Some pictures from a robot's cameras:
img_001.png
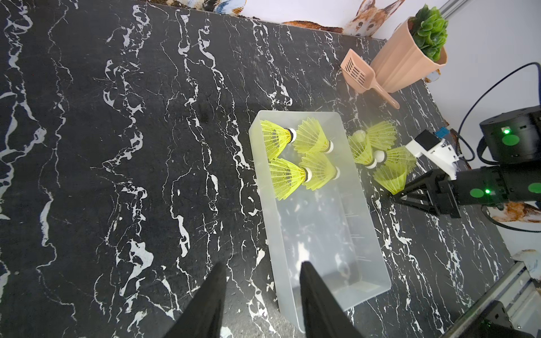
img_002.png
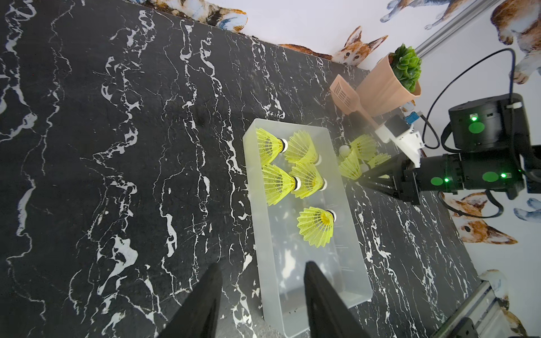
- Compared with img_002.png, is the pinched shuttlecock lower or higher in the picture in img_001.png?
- higher
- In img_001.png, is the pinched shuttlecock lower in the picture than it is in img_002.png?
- no
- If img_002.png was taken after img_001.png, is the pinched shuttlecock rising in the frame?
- no
